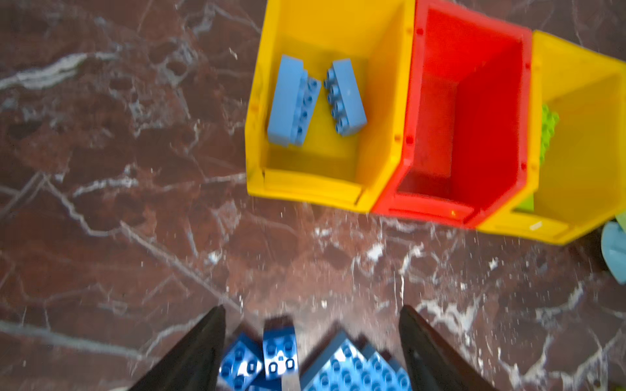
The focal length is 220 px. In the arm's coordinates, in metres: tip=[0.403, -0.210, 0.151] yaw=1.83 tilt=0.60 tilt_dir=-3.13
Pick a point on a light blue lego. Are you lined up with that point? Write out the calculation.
Light blue lego: at (340, 83)
Going straight down, the gripper lands at: (287, 261)
Gap right in the image ≈ 0.048 m
Gap up in the image ≈ 0.167 m
Image right, in the arm's axes = (cos(yaw), sin(yaw)) = (cos(1.83), sin(1.83)) = (-0.256, 0.967)
Image up, in the arm's axes = (-sin(yaw), cos(yaw)) = (-0.967, -0.256)
Move = gap right × image right + gap up × image up = 0.048 × (-0.256, 0.967) + 0.167 × (-0.967, -0.256) = (-0.174, 0.004) m
Goal = tip + move = (0.403, -0.210) + (-0.174, 0.004) = (0.229, -0.206) m
Distance to move = √((-0.174)² + 0.004²) = 0.174 m
Lined up (within 0.02 m)? 0.174 ≥ 0.02, so no
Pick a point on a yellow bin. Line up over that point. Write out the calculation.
Yellow bin: at (337, 171)
Going straight down, the gripper lands at: (287, 261)
Gap right in the image ≈ 0.055 m
Gap up in the image ≈ 0.091 m
Image right, in the arm's axes = (cos(yaw), sin(yaw)) = (cos(1.83), sin(1.83)) = (-0.256, 0.967)
Image up, in the arm's axes = (-sin(yaw), cos(yaw)) = (-0.967, -0.256)
Move = gap right × image right + gap up × image up = 0.055 × (-0.256, 0.967) + 0.091 × (-0.967, -0.256) = (-0.102, 0.030) m
Goal = tip + move = (0.403, -0.210) + (-0.102, 0.030) = (0.301, -0.180) m
Distance to move = √((-0.102)² + 0.030²) = 0.106 m
Lined up before the move (within 0.02 m)? 0.106 ≥ 0.02, so no
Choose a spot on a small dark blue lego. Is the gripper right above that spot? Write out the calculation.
Small dark blue lego: at (279, 340)
Going straight down, the gripper lands at: (287, 261)
Gap right in the image ≈ -0.008 m
Gap up in the image ≈ -0.065 m
Image right, in the arm's axes = (cos(yaw), sin(yaw)) = (cos(1.83), sin(1.83)) = (-0.256, 0.967)
Image up, in the arm's axes = (-sin(yaw), cos(yaw)) = (-0.967, -0.256)
Move = gap right × image right + gap up × image up = -0.008 × (-0.256, 0.967) + (-0.065) × (-0.967, -0.256) = (0.065, 0.009) m
Goal = tip + move = (0.403, -0.210) + (0.065, 0.009) = (0.468, -0.201) m
Distance to move = √(0.065² + 0.009²) = 0.066 m
Lined up (within 0.02 m)? 0.066 ≥ 0.02, so no
